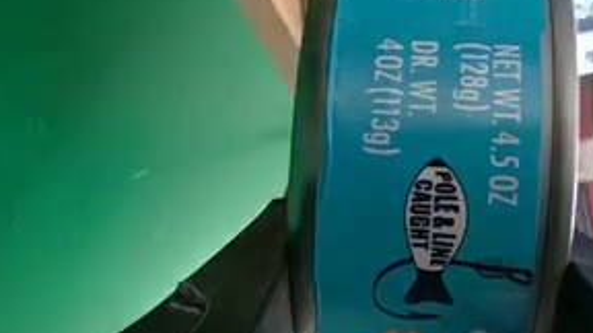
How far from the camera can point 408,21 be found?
0.082 meters

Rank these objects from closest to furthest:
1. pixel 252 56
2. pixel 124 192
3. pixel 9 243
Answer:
pixel 9 243 < pixel 124 192 < pixel 252 56

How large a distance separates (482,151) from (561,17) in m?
0.020

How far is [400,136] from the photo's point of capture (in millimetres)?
81

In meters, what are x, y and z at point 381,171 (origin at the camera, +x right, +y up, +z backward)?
(0.011, -0.001, -0.081)

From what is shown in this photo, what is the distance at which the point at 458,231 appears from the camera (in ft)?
0.265

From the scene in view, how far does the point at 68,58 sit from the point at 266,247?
273mm

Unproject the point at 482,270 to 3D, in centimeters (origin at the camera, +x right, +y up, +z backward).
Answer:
(2.3, -1.3, -8.1)

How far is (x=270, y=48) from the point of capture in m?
0.219

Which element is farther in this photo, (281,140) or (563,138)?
(281,140)

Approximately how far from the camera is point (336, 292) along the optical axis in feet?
0.281

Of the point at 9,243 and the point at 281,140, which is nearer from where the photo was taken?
the point at 9,243

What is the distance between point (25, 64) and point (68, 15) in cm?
4.0

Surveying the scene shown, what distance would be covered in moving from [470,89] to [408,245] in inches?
0.81

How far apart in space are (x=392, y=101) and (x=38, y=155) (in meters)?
0.259

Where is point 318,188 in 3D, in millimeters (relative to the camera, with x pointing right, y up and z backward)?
(3, -3, -83)

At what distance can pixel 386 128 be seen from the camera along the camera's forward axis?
81 mm

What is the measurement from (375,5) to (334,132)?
0.057 feet

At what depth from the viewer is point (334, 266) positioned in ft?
0.277

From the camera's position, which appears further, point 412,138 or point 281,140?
point 281,140

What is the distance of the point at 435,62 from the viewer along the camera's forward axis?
0.081 metres

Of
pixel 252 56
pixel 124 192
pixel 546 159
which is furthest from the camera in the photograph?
pixel 252 56

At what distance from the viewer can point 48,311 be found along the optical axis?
306 mm
